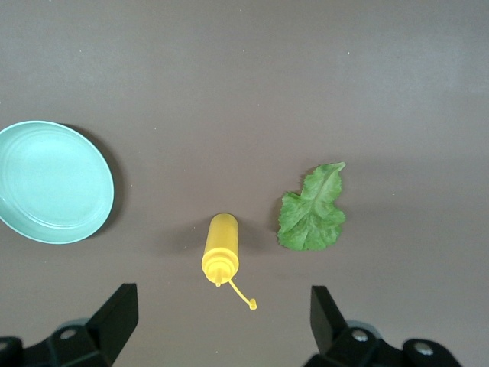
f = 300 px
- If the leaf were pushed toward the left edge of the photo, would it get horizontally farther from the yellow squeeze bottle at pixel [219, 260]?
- No
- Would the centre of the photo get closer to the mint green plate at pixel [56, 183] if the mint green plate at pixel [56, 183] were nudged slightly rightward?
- Yes
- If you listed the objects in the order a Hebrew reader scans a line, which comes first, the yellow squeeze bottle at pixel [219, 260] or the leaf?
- The leaf
